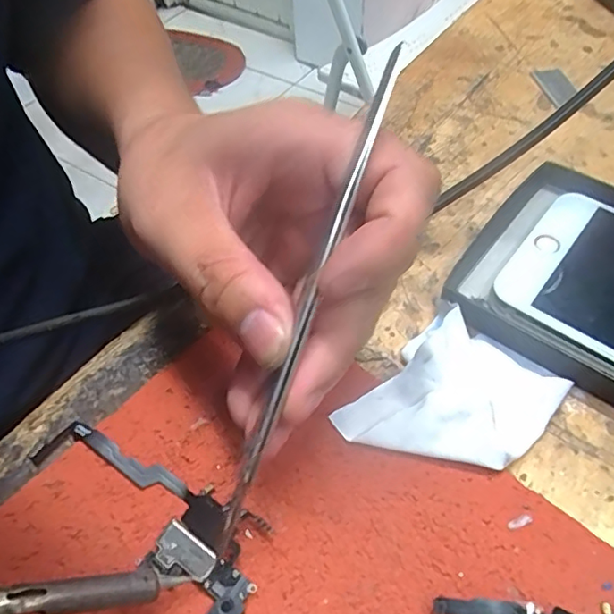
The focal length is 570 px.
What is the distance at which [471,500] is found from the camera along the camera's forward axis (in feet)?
0.600

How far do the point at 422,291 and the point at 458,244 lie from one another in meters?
0.033

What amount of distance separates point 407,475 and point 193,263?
0.325 ft

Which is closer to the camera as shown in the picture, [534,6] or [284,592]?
[284,592]

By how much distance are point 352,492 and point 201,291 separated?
0.270 ft

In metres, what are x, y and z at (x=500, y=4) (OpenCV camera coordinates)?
(0.132, -0.206, 0.388)

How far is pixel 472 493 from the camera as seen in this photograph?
0.604 ft

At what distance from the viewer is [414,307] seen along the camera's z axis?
23.8 centimetres

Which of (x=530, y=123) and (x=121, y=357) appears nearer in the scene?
(x=121, y=357)

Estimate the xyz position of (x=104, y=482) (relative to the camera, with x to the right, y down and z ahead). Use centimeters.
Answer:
(-6.8, 5.9, 19.0)

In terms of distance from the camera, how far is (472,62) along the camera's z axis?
0.347 meters

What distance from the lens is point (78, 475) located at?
0.192m

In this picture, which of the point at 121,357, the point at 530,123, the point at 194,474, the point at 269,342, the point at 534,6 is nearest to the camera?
the point at 269,342

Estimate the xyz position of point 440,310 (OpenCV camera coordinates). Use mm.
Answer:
(54, 1, 229)

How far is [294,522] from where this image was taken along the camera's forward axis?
18.1cm

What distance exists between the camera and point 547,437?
0.659 ft

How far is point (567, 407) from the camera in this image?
8.13 inches

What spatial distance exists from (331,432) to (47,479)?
0.321 ft

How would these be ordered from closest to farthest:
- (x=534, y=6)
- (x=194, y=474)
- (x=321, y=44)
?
(x=194, y=474)
(x=534, y=6)
(x=321, y=44)

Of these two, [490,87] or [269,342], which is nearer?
[269,342]

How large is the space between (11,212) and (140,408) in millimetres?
166

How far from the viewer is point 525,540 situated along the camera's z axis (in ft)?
0.573

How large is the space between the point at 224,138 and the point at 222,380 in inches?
3.42
